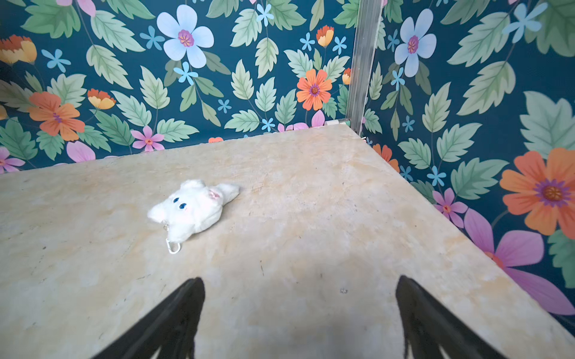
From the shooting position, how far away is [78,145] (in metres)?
0.41

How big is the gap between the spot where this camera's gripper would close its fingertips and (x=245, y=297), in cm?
13.0

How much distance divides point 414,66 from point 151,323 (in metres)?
0.44

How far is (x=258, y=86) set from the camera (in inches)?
17.64

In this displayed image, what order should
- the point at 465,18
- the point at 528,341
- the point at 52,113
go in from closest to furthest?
the point at 528,341
the point at 465,18
the point at 52,113

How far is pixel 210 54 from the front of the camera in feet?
1.30

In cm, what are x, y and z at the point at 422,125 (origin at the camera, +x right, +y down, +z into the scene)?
(22.4, -8.1, 34.5)

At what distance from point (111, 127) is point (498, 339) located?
2.077 feet

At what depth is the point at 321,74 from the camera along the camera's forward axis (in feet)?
1.55

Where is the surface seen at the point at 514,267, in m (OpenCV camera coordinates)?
(0.269, 0.102, 0.242)

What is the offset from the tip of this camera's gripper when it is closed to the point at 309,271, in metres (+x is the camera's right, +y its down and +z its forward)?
(0.015, 0.045, 0.123)

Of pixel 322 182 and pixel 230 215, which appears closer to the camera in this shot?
pixel 230 215

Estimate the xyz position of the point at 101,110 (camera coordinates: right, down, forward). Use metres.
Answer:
(-0.372, -0.121, 0.393)

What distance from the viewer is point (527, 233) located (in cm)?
22.9

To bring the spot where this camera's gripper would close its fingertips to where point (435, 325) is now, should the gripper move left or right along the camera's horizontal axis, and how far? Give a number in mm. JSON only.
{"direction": "right", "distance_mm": 44}

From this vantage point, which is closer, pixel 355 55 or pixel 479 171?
pixel 479 171

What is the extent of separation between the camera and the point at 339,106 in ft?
1.72

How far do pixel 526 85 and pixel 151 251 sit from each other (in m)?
0.45

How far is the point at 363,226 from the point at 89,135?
1.768ft

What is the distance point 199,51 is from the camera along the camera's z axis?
15.39 inches

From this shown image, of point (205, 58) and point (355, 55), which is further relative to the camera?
point (355, 55)

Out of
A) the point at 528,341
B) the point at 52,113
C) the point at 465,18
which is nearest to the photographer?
the point at 528,341

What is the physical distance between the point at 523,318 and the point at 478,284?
3.5 cm

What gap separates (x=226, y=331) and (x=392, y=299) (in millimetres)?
157

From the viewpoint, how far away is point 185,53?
1.268 feet

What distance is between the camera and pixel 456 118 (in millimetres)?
290

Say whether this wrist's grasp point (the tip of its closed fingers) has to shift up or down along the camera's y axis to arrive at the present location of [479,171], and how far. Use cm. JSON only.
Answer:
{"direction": "up", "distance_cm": 5.8}
